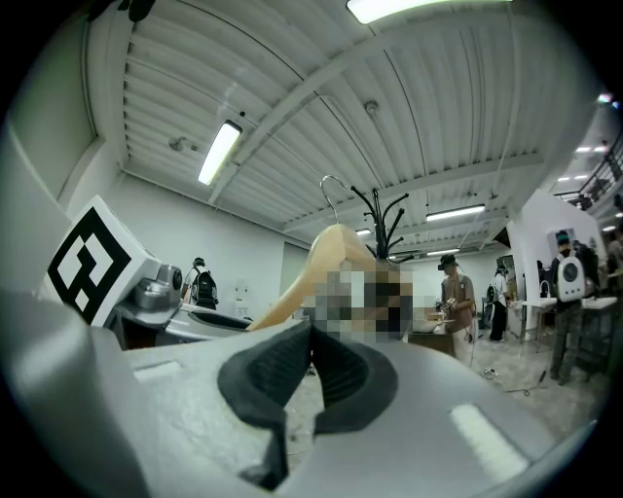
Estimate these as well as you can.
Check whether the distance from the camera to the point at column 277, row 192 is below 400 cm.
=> yes
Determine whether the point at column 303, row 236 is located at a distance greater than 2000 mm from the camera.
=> yes
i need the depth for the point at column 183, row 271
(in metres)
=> 2.27 m
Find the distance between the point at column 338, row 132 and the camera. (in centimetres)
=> 150 cm
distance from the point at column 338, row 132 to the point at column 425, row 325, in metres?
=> 2.53 m
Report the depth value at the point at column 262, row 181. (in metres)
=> 2.40 m
